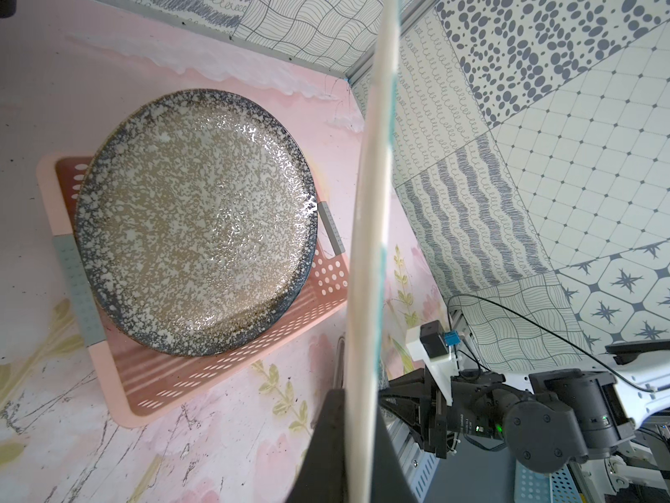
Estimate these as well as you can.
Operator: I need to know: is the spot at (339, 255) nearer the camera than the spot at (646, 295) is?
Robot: Yes.
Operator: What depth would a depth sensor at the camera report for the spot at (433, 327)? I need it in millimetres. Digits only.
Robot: 369
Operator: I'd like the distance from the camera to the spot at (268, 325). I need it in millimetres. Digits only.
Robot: 386
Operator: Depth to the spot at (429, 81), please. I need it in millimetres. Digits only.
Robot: 727
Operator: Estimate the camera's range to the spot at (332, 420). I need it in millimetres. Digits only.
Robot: 77
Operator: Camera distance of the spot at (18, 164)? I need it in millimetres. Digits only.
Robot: 279
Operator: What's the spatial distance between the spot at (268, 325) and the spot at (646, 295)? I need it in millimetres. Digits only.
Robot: 758
